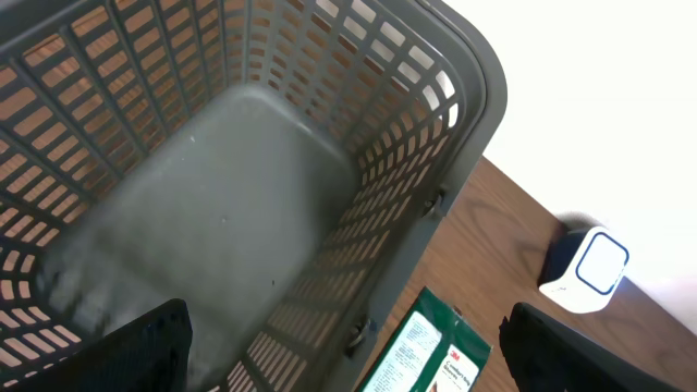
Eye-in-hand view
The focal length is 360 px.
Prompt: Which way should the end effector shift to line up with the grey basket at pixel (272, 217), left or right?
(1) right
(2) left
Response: (2) left

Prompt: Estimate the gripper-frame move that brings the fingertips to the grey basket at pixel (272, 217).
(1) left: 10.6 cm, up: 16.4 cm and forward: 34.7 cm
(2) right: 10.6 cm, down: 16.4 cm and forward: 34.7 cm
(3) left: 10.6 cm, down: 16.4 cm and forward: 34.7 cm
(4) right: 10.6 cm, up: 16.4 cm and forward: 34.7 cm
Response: (3) left: 10.6 cm, down: 16.4 cm and forward: 34.7 cm

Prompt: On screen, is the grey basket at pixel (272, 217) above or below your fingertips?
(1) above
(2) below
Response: (1) above

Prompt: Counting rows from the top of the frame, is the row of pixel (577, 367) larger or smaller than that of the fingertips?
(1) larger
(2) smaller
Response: (1) larger

